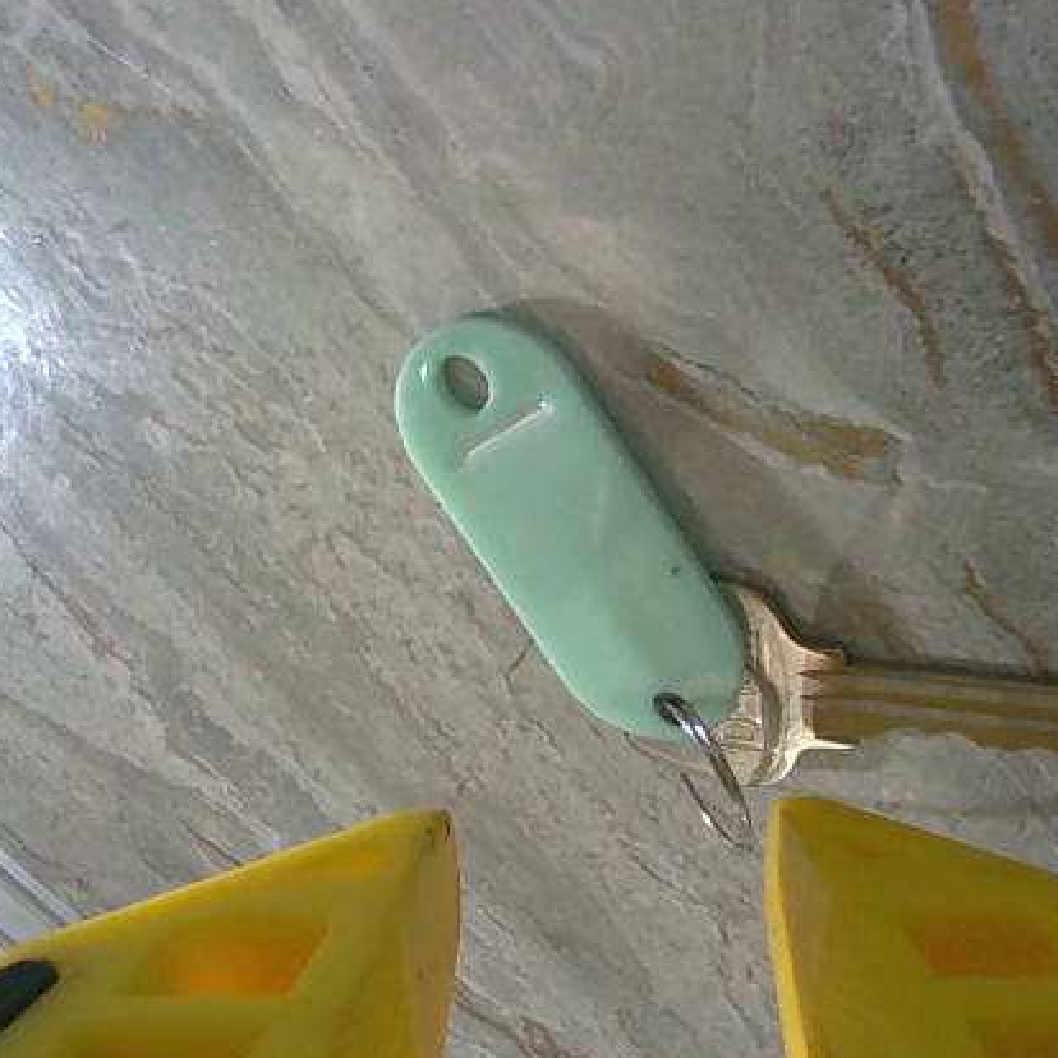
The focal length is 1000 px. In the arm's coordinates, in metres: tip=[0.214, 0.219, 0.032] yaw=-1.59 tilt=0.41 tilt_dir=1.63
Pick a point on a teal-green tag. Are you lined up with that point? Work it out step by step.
Teal-green tag: at (568, 522)
Spot straight below the gripper: (677, 728)
Gap right in the image ≈ -0.012 m
Gap up in the image ≈ 0.023 m
Image right, in the arm's axes = (cos(yaw), sin(yaw)) = (cos(-1.59), sin(-1.59)) = (-0.019, -1.000)
Image up, in the arm's axes = (-sin(yaw), cos(yaw)) = (1.000, -0.019)
Move = gap right · image right + gap up · image up = -0.012 · (-0.019, -1.000) + 0.023 · (1.000, -0.019) = (0.023, 0.012) m
New position = tip + move = (0.214, 0.219) + (0.023, 0.012) = (0.237, 0.231) m
Length of the move = √(0.023² + 0.012²) = 0.026 m
Lined up (within 0.02 m)? 0.026 ≥ 0.02, so no
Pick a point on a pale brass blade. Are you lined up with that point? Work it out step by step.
Pale brass blade: at (944, 709)
Spot straight below the gripper: (677, 728)
Gap right in the image ≈ 0.026 m
Gap up in the image ≈ 0.010 m
Image right, in the arm's axes = (cos(yaw), sin(yaw)) = (cos(-1.59), sin(-1.59)) = (-0.019, -1.000)
Image up, in the arm's axes = (-sin(yaw), cos(yaw)) = (1.000, -0.019)
Move = gap right · image right + gap up · image up = 0.026 · (-0.019, -1.000) + 0.010 · (1.000, -0.019) = (0.010, -0.026) m
New position = tip + move = (0.214, 0.219) + (0.010, -0.026) = (0.224, 0.193) m
Length of the move = √(0.010² + (-0.026)²) = 0.028 m
Lined up (within 0.02 m)? 0.028 ≥ 0.02, so no
